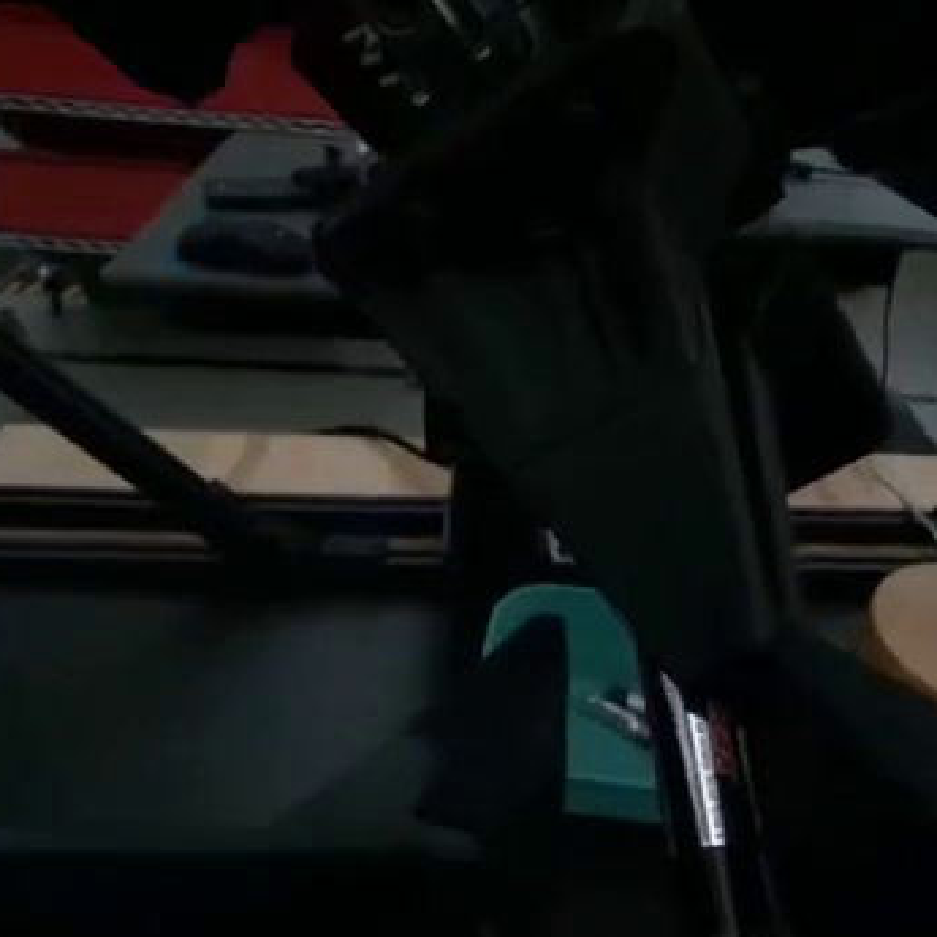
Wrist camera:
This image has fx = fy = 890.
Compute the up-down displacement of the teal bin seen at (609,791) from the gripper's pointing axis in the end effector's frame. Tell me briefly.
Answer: 20.6 centimetres down in the tool frame.
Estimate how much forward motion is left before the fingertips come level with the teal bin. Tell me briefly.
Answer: 22.4 centimetres.
